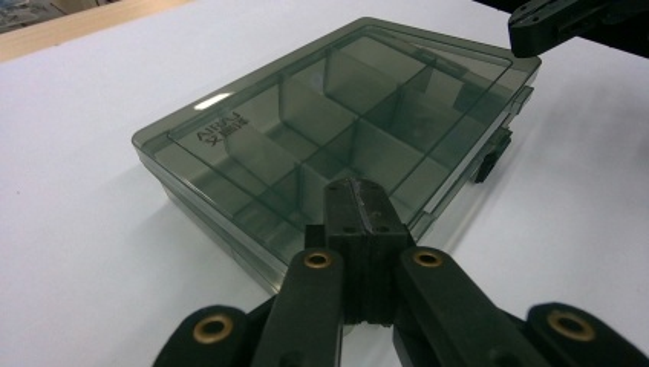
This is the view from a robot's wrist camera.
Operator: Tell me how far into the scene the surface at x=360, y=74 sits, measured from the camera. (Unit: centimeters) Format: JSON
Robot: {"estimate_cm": 23.3}
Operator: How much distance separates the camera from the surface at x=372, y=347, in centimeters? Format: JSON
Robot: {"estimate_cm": 15.3}
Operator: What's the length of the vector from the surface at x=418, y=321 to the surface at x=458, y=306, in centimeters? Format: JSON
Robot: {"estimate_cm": 0.8}
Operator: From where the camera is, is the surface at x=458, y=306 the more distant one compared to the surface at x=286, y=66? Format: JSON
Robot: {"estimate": false}
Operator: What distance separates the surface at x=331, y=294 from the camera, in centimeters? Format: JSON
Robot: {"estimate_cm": 6.2}
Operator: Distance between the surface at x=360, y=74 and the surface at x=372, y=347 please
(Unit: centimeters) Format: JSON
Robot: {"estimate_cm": 17.2}
